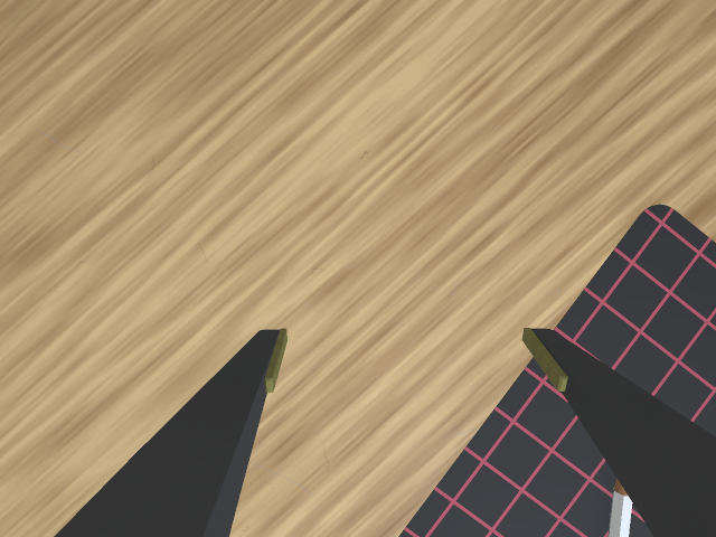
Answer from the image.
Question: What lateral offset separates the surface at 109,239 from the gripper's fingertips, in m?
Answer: 0.116 m left

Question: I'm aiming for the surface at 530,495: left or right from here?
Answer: right

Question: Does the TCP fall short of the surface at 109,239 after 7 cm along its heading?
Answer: no

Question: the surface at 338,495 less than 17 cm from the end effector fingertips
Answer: yes

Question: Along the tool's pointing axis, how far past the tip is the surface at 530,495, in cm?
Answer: 1.7 cm

